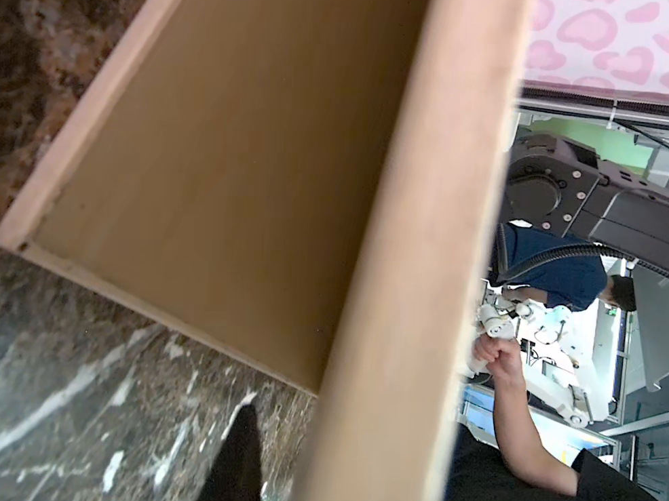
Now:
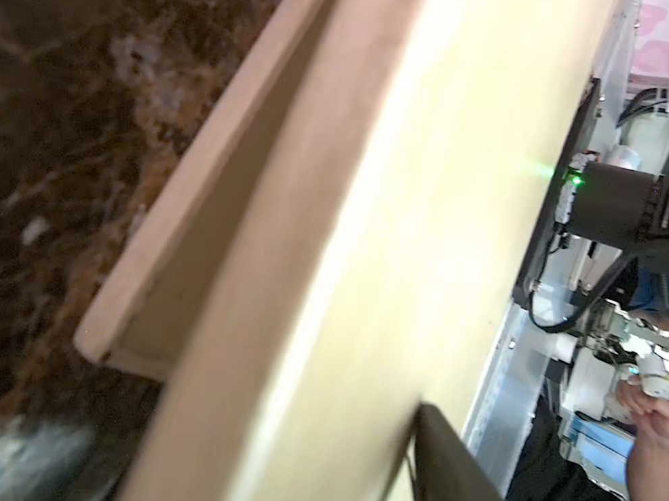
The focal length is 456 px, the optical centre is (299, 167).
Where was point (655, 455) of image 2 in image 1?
[509, 398]
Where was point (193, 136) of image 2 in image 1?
[88, 83]
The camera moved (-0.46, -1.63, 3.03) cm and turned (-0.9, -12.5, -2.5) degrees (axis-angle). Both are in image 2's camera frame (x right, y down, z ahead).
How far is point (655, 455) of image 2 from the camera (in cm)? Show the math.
Same point in image 1: (509, 398)
Lens distortion: small, but non-square pixels can throw off triangulation
Depth ≈ 86.8 cm
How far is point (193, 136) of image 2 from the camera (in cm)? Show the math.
Same point in image 1: (88, 83)
Lens distortion: small
Corrected for the turn = (88, 83) rotated by (0.9, 12.5, 2.5) degrees = (202, 75)
Shift in y = 75 - 136 = -61 px
Pixels from centre = 75 - 167 = -92 px
Depth = (focal length × move down - pixels from centre × move ahead) / shift = (456 × (-1.63) - (-92) × 3.03) / (-61) = (-743.28 - (-278.76)) / (-61) = -464.52 / (-61) = 7.6 cm
